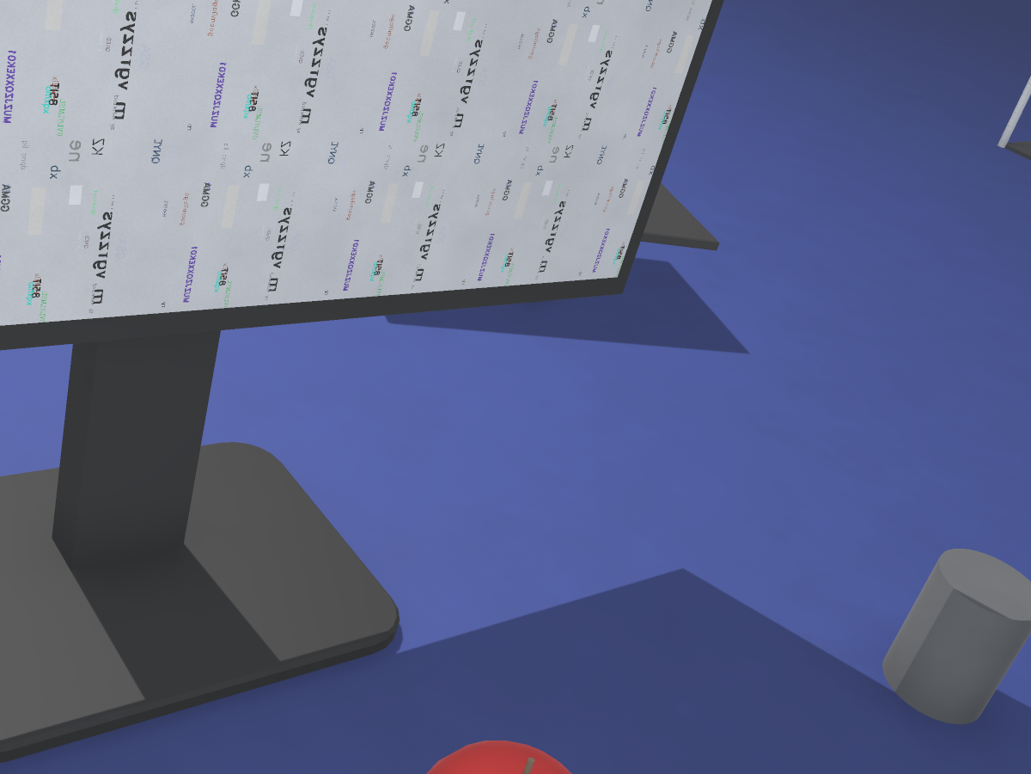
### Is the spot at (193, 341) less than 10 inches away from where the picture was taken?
No.

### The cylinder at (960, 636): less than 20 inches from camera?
No.

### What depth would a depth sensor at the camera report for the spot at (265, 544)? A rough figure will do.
24 inches from the camera.

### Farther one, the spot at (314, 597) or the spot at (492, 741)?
The spot at (314, 597).

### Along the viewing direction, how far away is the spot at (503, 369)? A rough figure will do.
Looks like 34 inches.

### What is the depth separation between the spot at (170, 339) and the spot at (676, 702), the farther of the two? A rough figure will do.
It's 3 inches farther away.

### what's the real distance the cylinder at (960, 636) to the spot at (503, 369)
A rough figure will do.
Estimated: 14 inches.

